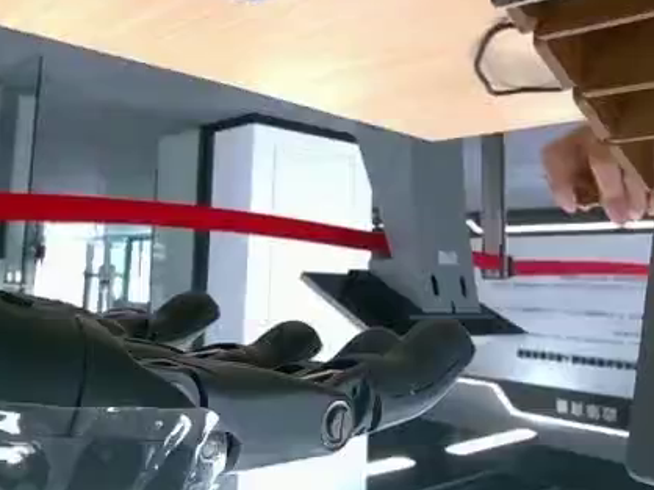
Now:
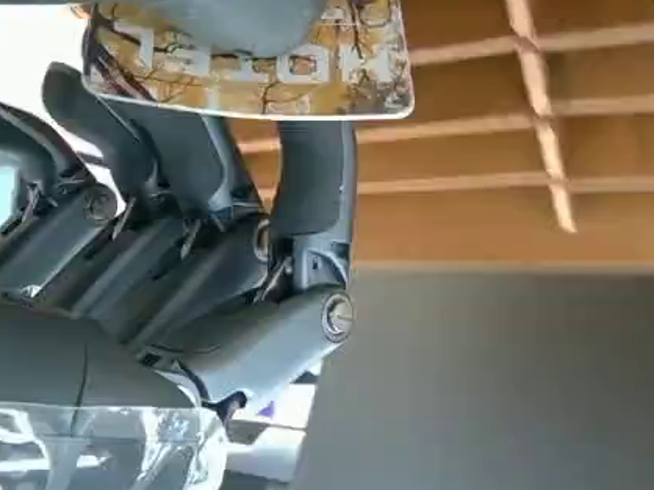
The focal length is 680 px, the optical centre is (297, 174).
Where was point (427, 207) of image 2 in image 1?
out of view
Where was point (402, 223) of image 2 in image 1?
out of view
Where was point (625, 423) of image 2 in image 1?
out of view
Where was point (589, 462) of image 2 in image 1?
out of view
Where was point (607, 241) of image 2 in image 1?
out of view
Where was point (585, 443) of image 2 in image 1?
out of view
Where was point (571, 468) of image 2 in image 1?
out of view
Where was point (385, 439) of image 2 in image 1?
out of view
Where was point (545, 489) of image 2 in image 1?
out of view
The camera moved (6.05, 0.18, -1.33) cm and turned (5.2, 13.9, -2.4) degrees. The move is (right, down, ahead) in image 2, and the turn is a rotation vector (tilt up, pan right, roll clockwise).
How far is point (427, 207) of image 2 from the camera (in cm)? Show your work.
In image 1: out of view, so can't triangulate
Depth ≈ 23.3 cm
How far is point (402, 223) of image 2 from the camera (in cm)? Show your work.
In image 1: out of view, so can't triangulate
Depth ≈ 23.6 cm
